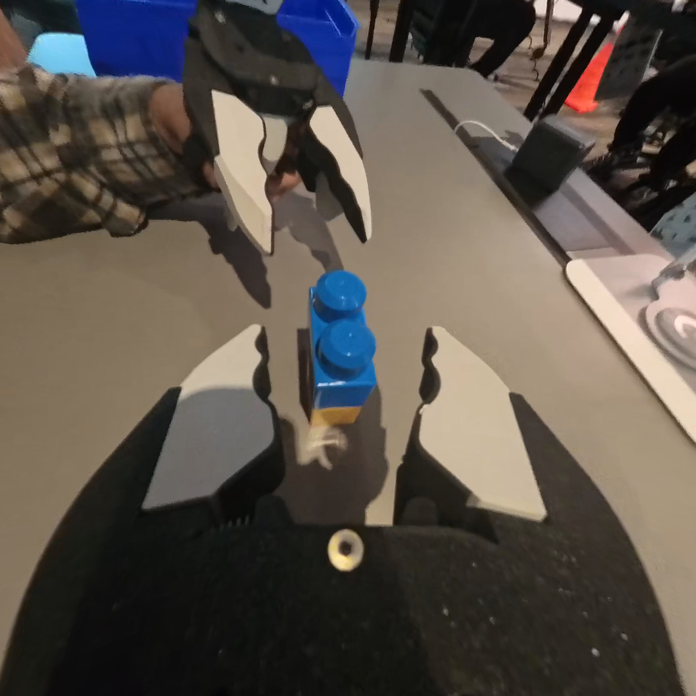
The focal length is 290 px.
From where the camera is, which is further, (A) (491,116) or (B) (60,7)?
(B) (60,7)

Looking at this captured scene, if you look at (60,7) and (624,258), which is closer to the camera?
(624,258)

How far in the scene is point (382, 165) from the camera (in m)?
0.387

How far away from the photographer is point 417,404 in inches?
8.89

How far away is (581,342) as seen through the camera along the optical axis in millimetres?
281

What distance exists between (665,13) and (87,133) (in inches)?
81.17

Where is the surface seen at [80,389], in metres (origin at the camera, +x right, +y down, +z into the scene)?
(-0.180, 0.028, 0.197)

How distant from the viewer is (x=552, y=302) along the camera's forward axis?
0.303 m

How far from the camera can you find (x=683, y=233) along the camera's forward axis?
1.156m

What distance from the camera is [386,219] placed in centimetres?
33.2

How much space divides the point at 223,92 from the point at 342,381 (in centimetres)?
17.7

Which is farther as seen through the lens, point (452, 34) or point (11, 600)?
point (452, 34)

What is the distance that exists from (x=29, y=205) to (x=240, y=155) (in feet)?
0.645

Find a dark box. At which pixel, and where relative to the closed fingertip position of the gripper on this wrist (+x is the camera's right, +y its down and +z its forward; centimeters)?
[546,162], offset (27.1, -24.4, 25.5)

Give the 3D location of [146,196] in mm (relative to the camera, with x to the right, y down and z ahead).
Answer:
(-174, -131, 252)

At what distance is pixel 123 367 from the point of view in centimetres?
20.8

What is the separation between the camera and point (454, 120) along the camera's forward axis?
19.09 inches

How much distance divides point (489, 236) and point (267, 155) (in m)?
0.261
